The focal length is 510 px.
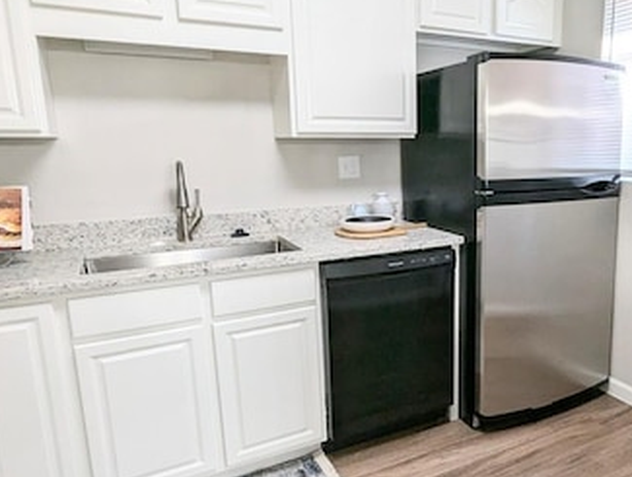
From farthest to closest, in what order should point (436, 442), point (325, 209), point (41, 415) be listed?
point (325, 209) → point (436, 442) → point (41, 415)

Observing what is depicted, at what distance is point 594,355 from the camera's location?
239 centimetres

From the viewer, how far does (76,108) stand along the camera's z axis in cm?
232

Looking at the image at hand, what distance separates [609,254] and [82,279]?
224cm

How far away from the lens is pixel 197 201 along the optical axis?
2451 mm

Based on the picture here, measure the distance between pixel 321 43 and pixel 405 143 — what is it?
723 millimetres

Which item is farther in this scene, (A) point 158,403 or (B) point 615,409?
(B) point 615,409

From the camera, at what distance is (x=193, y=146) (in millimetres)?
2467

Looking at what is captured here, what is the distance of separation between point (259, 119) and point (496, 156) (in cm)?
114

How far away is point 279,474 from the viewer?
2183mm

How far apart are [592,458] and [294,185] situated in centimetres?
187

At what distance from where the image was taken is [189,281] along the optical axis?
1.94 metres

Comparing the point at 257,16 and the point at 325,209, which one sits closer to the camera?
the point at 257,16

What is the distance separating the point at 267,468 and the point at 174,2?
6.12ft

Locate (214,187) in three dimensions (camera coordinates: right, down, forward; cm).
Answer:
(-43, -23, 251)

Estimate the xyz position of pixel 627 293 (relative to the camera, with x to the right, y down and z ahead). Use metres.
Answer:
(1.58, 0.28, 2.31)

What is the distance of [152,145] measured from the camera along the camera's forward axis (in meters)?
2.42

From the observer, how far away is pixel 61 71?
2288 millimetres

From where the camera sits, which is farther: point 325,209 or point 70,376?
point 325,209

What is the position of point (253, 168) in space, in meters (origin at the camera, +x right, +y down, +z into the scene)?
(-0.26, -0.33, 2.55)

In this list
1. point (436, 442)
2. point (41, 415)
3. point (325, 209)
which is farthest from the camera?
point (325, 209)

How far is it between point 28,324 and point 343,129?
136cm

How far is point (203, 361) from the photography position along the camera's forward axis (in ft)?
6.59
